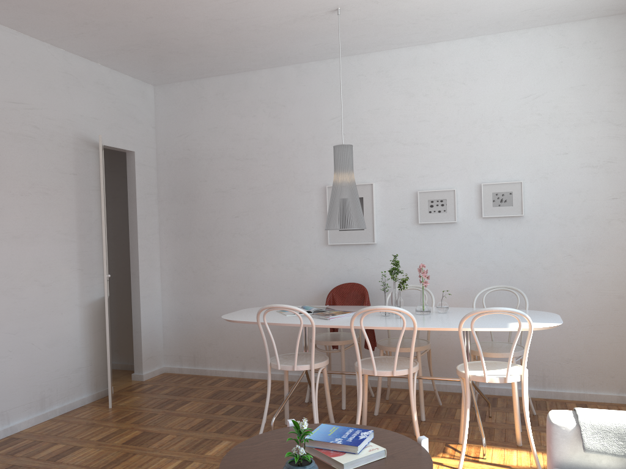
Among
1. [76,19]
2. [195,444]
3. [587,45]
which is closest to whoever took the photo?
[195,444]

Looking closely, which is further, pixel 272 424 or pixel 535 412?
pixel 535 412

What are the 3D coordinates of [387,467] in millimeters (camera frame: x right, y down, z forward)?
(208, 628, 1521)

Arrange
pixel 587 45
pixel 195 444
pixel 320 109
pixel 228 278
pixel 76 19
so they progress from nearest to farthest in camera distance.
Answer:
pixel 195 444 < pixel 76 19 < pixel 587 45 < pixel 320 109 < pixel 228 278

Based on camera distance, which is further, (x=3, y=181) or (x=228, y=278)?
(x=228, y=278)

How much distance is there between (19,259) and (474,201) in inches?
138

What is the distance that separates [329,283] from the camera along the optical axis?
192 inches

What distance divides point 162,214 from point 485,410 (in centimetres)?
351

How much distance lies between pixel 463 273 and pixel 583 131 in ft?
4.63

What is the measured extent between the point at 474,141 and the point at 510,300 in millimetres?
1316

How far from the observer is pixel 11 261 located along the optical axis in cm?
388

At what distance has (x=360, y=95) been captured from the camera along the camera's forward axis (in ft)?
15.5

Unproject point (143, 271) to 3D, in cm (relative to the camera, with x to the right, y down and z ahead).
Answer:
(-164, 27, 525)

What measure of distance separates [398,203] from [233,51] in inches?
74.5

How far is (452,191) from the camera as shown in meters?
4.44

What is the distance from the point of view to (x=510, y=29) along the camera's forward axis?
14.0ft

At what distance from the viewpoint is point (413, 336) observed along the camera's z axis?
10.5 ft

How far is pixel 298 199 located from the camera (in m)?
4.96

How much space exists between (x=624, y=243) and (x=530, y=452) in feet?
5.98

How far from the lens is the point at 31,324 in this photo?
159 inches

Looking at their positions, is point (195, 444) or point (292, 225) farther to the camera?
point (292, 225)

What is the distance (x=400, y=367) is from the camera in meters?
3.31

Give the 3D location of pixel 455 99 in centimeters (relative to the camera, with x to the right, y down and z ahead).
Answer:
(117, -119, 446)
